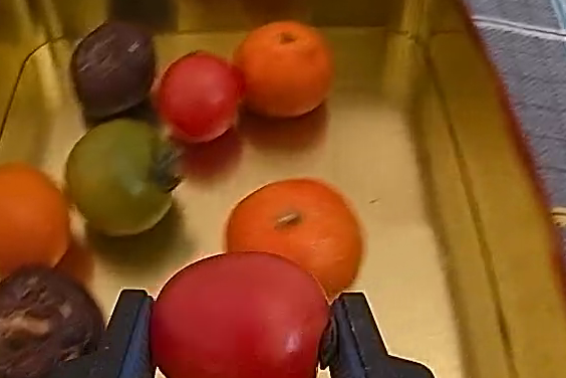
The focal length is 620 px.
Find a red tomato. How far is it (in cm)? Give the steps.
Pixel: (238, 326)
Endpoints: (151, 313), (319, 348)
Span in the image = sqrt((319 - 151)^2 + (348 - 313)^2) = 172 px
Actual span ≈ 3.0 cm
Distance from the camera = focal length * actual span / span in the image = 620 * 3.0 / 172 = 10.8 cm
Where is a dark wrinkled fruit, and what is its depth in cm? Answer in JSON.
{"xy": [37, 317], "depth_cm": 15.6}
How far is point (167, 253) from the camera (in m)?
0.201
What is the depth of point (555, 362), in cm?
13.6
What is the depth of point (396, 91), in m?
0.246
